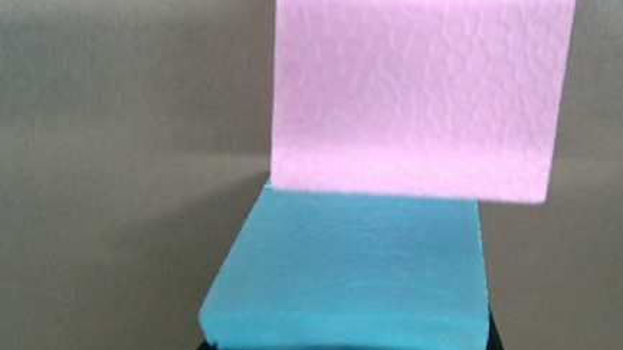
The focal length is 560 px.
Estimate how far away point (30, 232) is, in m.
0.17
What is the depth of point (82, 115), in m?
0.16
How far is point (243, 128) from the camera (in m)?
0.17
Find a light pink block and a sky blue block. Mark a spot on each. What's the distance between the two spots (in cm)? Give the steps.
Light pink block: pixel (425, 0), depth ≈ 10.8 cm
Sky blue block: pixel (344, 310), depth ≈ 11.9 cm
Gap across the image ≈ 6.5 cm
Depth gap = 11.9 − 10.8 = 1.1 cm
Distance = √(gap across the image² + depth gap²) = √(6.5² + 1.1²) = 6.6 cm
